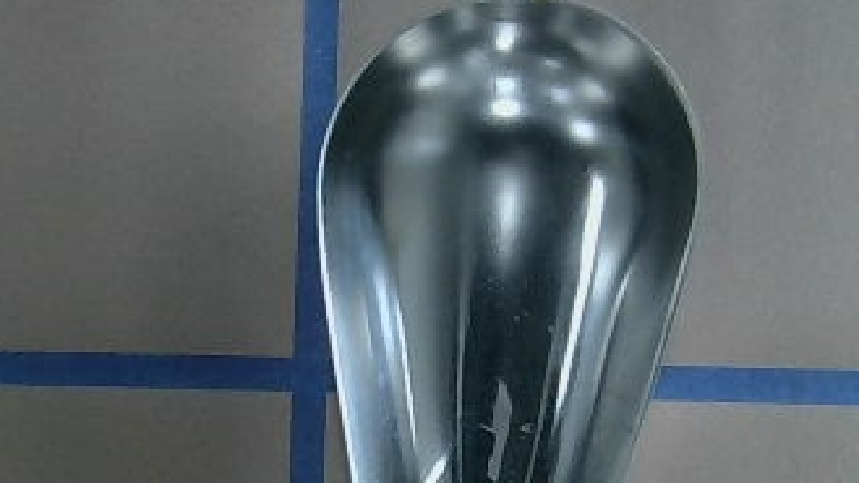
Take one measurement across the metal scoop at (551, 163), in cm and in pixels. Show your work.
True span ≈ 9.4 cm
Edges: (322, 163), (695, 163)
Span in the image = 695 - 322 = 373 px
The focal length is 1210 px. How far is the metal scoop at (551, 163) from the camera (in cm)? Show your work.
Distance = focal length * true span / span in the image = 1210 * 9.4 / 373 = 30.5 cm
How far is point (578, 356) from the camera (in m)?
0.318
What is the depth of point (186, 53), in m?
0.357
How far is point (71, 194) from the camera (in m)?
0.357
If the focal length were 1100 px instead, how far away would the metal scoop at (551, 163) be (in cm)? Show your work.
Distance = focal length * true span / span in the image = 1100 * 9.4 / 373 = 27.7 cm
